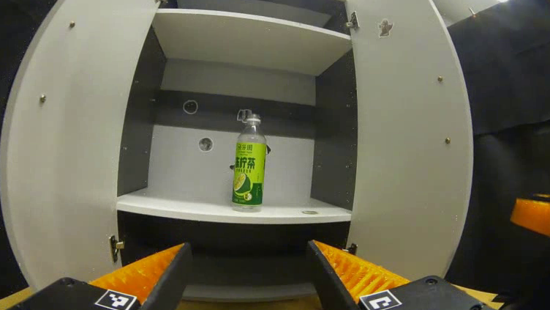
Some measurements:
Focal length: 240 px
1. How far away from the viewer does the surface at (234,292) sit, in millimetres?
Approximately 424 mm.
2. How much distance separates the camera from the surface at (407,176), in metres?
Looks like 0.323 m.
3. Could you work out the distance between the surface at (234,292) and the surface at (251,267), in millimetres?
Straight line: 140 mm.
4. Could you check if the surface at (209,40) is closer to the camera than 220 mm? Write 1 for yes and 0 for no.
0
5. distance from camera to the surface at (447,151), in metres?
About 0.249 m from the camera.
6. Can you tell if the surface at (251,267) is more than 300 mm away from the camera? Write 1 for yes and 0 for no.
1
